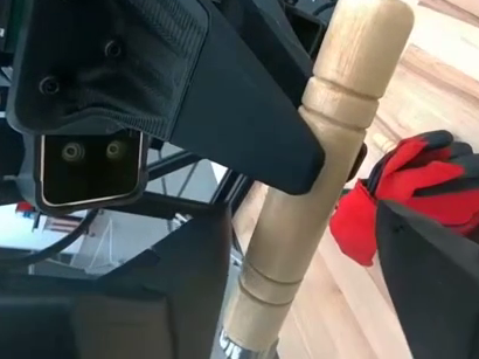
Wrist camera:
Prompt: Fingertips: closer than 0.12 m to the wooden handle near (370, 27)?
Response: Yes.

